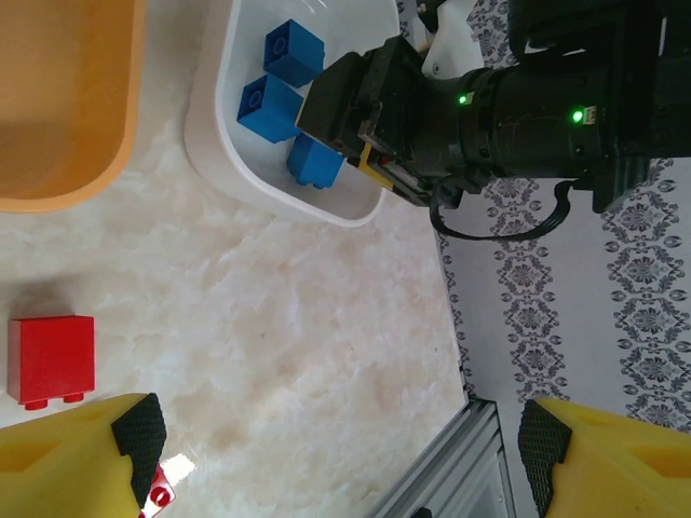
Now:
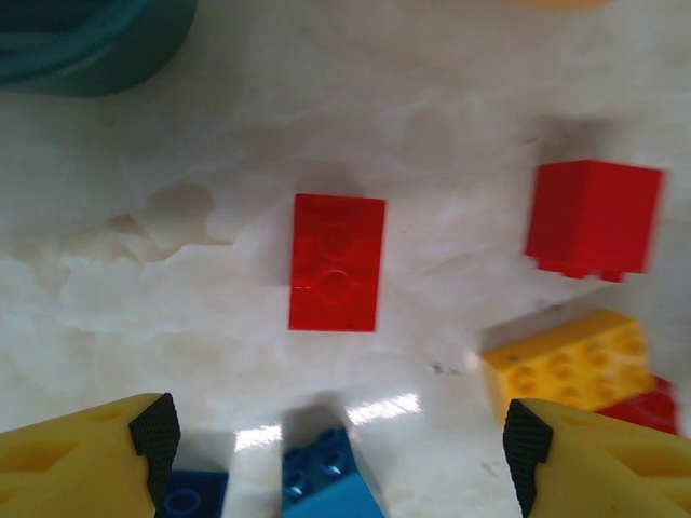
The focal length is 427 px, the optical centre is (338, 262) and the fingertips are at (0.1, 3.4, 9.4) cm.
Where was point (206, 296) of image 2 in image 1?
out of view
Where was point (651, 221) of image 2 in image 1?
[94, 353]
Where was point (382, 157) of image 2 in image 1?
out of view
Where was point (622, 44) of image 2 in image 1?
[70, 223]
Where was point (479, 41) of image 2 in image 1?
out of view
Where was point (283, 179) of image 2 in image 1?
out of view
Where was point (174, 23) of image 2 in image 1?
out of view
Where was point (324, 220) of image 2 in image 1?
out of view
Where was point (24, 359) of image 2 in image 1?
out of view
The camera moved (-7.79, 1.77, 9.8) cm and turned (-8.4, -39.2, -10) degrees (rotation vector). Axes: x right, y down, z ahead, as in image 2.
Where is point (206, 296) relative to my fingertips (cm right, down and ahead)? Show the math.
Same point in image 1: out of view, so can't triangulate
Depth by eye ≈ 16.7 cm
Right of the camera = (x - centre x) · depth / focal length = (206 - 338) · 16.7 / 427 = -5.2 cm
Down from the camera = (y - centre y) · depth / focal length = (296 - 262) · 16.7 / 427 = 1.3 cm
From the fingertips = (right, down, depth) - fingertips = (-5.2, 1.3, 16.7) - (0.1, 3.4, 9.4) = (-5.3, -2.1, 7.3) cm
Is that point where the fingertips would close? no
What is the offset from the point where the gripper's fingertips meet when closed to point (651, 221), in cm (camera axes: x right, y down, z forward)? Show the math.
Same point in image 1: (94, 353)
Lens distortion: small
Corrected for the turn = (94, 353) rotated by (8.4, 39.2, 10) degrees = (404, 266)
Parallax in x = 404 - 651 = -247 px
Pixels from centre = 404 - 338 = 66 px
Depth = (focal length · move right - pixels from centre · move ahead) / parallax = (427 · (-7.79) - 66 · 9.8) / (-247) = (-3326.33 - 646.8) / (-247) = -3973.13 / (-247) = 16.1 cm
Right of the camera ≈ 12.0 cm
Down from the camera ≈ -1.6 cm
From the fingertips = (right, down, depth) - fingertips = (12.0, -1.6, 16.1) - (0.1, 3.4, 9.4) = (11.9, -5.0, 6.7) cm
Is that point where the fingertips would close? no
